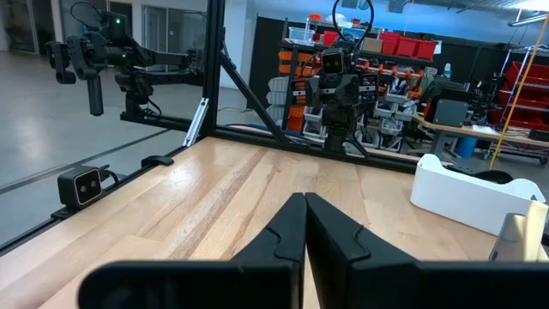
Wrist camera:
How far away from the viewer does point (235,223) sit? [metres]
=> 0.40 m
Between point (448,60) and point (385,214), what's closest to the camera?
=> Point (385,214)
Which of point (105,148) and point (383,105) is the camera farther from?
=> Point (105,148)
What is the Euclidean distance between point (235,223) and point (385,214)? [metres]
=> 0.27 m
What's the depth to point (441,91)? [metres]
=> 2.04 m
